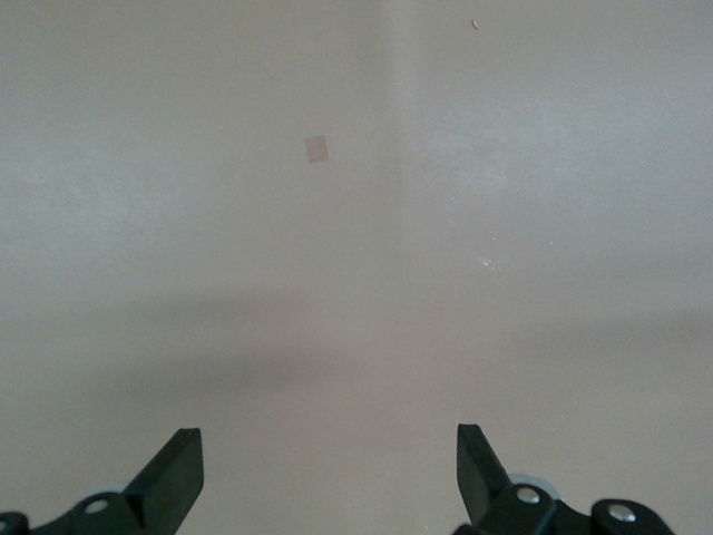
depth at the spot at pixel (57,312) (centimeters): 53.3
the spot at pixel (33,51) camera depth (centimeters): 49.2
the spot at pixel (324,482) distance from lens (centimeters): 56.4
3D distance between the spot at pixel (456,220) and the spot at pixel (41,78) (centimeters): 51.1
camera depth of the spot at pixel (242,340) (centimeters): 53.9
